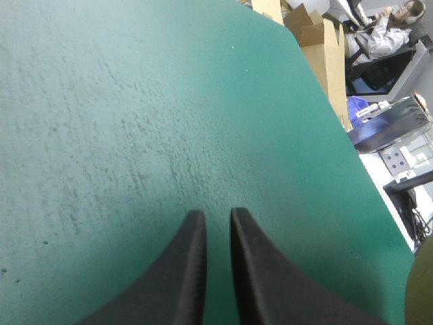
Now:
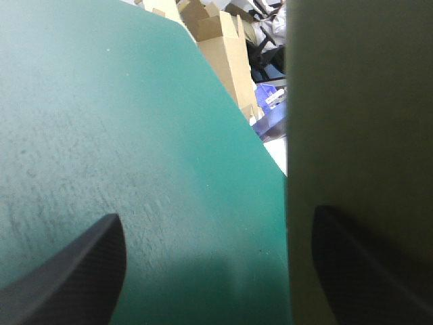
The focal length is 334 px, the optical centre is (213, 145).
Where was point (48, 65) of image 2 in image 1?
[190, 55]
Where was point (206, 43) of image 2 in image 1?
[306, 49]
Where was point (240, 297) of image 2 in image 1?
[331, 288]
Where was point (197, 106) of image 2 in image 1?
[300, 107]
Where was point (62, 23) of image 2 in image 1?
[200, 21]
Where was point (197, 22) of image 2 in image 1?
[299, 29]
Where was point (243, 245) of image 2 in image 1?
[336, 243]
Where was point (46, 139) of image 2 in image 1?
[188, 115]
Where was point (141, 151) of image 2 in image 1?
[253, 138]
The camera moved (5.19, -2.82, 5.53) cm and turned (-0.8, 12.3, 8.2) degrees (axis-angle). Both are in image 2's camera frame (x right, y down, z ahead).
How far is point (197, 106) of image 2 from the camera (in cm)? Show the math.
Same point in image 1: (300, 107)
Lens distortion: small
Corrected for the turn = (300, 107) rotated by (0.8, -12.3, -8.2) degrees = (220, 97)
Shift in x = 220 - 197 = 23 px
Pixels from centre = 220 - 213 = 7 px
Depth = (focal length * move right - pixels from centre * move ahead) / shift = (334 * 5.19 - 7 * 5.53) / 23 = (1733.46 - 38.71) / 23 = 1694.75 / 23 = 73.7 cm
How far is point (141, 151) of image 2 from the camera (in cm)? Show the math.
Same point in image 1: (253, 138)
Lens distortion: small
Corrected for the turn = (253, 138) rotated by (0.8, -12.3, -8.2) degrees = (180, 133)
Shift in x = 180 - 141 = 39 px
Pixels from centre = 180 - 213 = -33 px
Depth = (focal length * move right - pixels from centre * move ahead) / shift = (334 * 5.19 - (-33) * 5.53) / 39 = (1733.46 - (-182.49)) / 39 = 1915.95 / 39 = 49.1 cm
